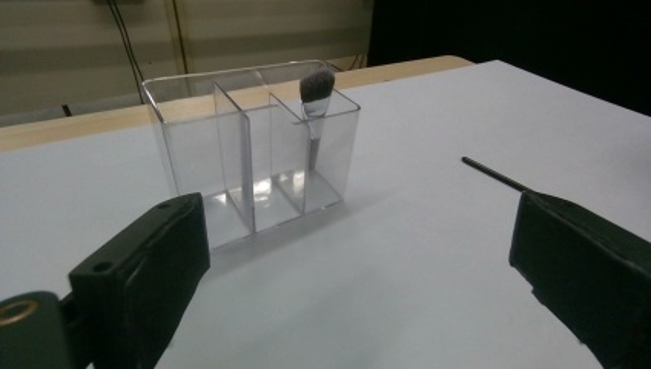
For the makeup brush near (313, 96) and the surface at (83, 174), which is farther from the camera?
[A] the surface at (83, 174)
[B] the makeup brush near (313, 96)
[A] the surface at (83, 174)
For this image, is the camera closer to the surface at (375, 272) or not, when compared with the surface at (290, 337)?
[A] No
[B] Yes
[A] No
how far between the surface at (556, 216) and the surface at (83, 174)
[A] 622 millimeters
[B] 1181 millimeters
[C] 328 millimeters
[C] 328 millimeters
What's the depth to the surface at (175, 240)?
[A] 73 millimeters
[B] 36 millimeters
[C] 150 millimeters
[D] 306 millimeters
[A] 73 millimeters
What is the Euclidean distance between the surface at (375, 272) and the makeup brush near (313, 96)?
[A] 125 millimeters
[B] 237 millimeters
[A] 125 millimeters
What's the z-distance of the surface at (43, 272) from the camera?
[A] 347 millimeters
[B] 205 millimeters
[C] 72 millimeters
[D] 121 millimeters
[B] 205 millimeters
